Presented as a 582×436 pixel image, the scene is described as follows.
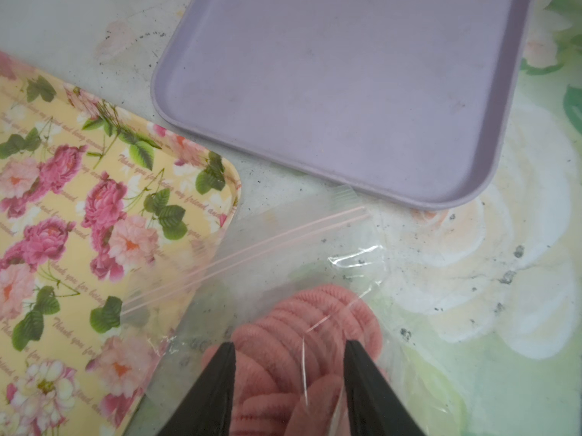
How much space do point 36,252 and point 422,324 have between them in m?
0.241

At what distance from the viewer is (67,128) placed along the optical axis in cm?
19.2

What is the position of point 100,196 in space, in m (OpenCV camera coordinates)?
(-0.129, -0.013, 0.174)

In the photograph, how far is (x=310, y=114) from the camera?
169mm

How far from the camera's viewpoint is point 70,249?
0.550 feet

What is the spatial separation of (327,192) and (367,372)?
0.100 meters

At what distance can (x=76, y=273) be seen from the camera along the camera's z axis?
16.4cm

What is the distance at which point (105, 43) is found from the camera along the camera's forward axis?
211 millimetres

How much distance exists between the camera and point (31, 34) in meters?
0.225

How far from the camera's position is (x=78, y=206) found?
17.4cm

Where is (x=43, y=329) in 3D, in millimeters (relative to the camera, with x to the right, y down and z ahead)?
(-151, 64, 158)

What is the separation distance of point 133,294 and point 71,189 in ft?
0.283

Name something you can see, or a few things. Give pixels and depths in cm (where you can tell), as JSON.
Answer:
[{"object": "clear ziploc bag", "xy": [282, 244]}, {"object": "purple tray", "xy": [330, 91], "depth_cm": 17.1}, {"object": "counter", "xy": [507, 248], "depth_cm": 13.8}, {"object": "floral tray", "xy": [52, 190], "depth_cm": 17.9}]

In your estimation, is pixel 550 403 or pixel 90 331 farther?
pixel 90 331

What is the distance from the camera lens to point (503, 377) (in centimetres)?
12.6

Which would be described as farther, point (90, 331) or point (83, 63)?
point (83, 63)

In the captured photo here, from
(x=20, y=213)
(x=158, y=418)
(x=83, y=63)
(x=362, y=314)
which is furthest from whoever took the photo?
(x=83, y=63)

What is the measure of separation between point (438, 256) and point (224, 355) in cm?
12.0
